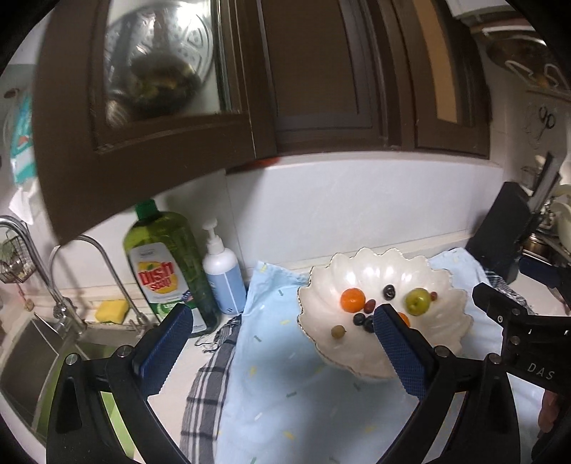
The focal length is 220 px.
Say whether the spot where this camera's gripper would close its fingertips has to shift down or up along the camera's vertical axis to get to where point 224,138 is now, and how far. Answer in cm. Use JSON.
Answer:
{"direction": "up", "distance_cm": 16.3}

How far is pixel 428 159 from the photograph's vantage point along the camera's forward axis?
365 millimetres

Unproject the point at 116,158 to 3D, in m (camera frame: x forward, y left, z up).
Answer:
(0.134, 0.139, 0.070)

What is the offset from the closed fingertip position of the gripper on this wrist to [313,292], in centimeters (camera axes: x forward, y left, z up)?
(23.0, -5.1, -4.9)

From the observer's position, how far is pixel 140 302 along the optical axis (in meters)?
0.418

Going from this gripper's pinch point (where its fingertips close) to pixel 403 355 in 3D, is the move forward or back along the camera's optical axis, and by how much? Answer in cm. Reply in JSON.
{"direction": "back", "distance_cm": 5.7}

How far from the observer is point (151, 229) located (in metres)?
0.264

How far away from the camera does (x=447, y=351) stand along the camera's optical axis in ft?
0.200

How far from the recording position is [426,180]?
37.7cm

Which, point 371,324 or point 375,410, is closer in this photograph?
point 375,410

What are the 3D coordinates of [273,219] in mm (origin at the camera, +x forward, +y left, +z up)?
(386, 16, 41)

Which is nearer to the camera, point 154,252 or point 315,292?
point 154,252

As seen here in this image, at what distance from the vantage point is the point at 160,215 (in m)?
0.286

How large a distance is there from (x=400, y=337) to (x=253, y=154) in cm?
29.1

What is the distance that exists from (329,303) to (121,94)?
45.1cm

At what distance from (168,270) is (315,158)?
0.299 m

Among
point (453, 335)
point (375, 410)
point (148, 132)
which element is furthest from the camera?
point (453, 335)

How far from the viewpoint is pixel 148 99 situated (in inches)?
7.97

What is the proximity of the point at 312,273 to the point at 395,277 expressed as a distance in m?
0.172

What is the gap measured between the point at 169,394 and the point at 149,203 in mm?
291

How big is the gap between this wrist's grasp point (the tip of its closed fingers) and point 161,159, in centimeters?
16.8

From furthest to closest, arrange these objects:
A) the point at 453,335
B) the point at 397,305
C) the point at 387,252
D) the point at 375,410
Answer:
the point at 387,252 > the point at 397,305 > the point at 453,335 > the point at 375,410

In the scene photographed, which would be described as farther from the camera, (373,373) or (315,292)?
(315,292)

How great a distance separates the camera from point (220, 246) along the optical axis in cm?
33.9

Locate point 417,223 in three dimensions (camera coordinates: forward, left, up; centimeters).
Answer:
(42.3, -30.1, 4.3)

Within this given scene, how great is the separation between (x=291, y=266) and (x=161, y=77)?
400 mm

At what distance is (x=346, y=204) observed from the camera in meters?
0.387
